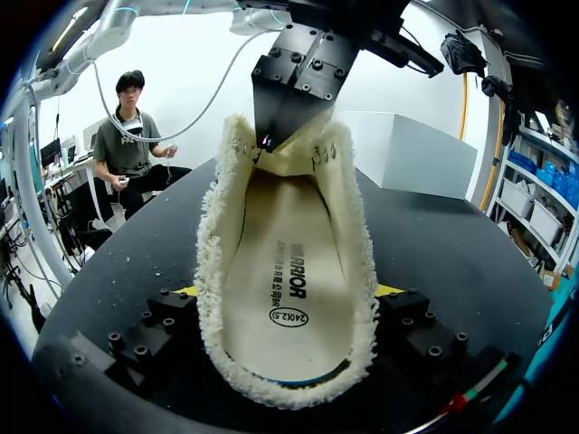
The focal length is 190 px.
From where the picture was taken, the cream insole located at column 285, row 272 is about 112 mm away.
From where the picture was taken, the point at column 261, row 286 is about 99 mm away.
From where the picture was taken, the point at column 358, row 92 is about 1229 mm away.
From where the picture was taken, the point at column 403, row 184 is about 321 mm away.
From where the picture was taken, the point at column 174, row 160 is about 1518 mm away.
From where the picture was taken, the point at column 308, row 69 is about 75 mm away.
